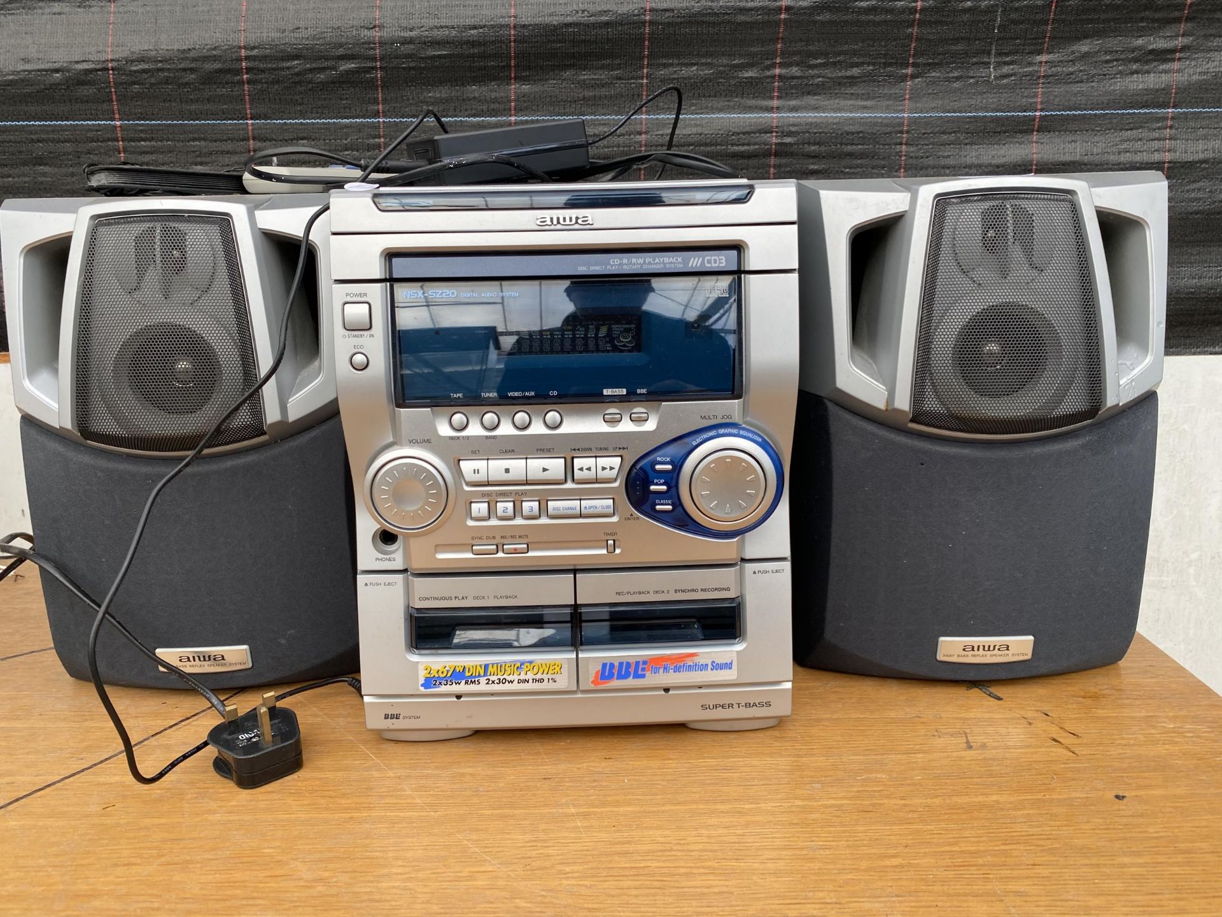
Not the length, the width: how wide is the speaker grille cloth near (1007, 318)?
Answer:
0.102 m
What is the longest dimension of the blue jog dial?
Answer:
0.088 m
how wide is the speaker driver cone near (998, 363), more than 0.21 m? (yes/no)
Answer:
no
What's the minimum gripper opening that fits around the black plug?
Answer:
0.052 m
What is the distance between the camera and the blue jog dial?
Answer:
0.632 m
